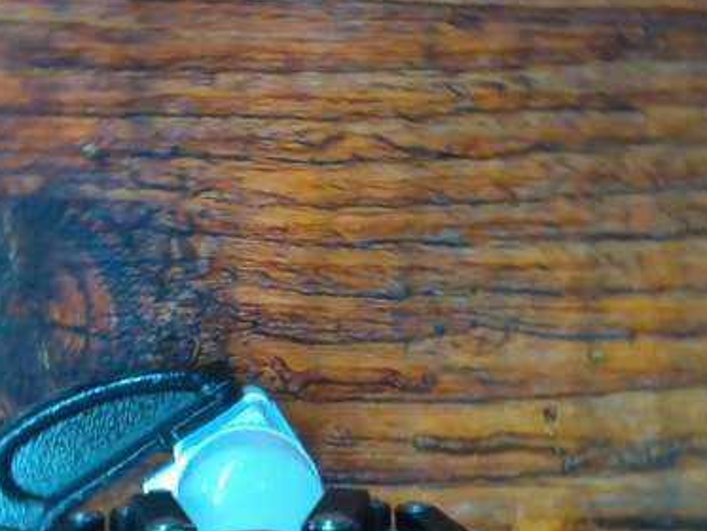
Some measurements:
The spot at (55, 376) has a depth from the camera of 14.0 in.
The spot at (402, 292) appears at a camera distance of 14.8 in.
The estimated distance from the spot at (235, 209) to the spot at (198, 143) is 1.3 in.
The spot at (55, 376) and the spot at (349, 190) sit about 5.9 in from each other.
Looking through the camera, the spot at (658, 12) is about 15.4 in away.
